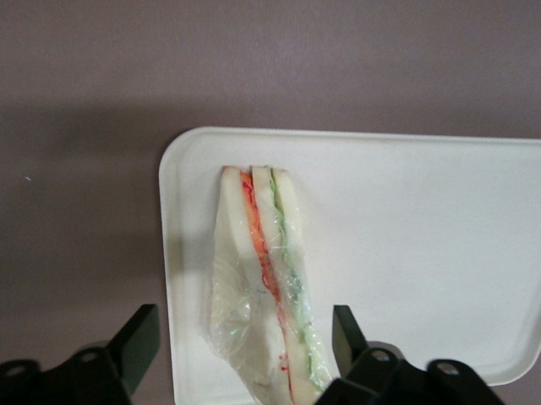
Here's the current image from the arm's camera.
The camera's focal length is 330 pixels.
**Is a sandwich in the frame? Return JSON.**
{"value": true}

**Which sits closer to the camera, the point at (524, 170) or the point at (262, 65), in this frame? Return JSON.**
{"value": "point at (262, 65)"}

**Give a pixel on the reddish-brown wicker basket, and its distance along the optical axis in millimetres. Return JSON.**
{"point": null, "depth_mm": null}

